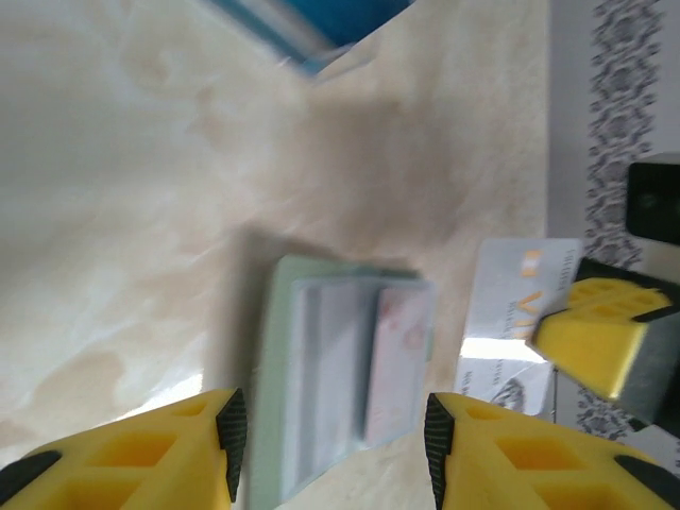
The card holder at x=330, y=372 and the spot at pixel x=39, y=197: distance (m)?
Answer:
Around 0.141 metres.
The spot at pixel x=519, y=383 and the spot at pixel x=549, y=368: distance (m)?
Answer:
Around 0.018 metres.
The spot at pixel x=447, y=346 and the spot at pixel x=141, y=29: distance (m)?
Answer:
Around 0.297 metres.
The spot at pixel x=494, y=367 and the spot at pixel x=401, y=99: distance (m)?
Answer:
Around 0.165 metres.
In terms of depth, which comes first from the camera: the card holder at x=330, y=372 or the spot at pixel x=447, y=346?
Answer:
The card holder at x=330, y=372.
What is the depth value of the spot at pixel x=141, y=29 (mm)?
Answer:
Around 131 millimetres.
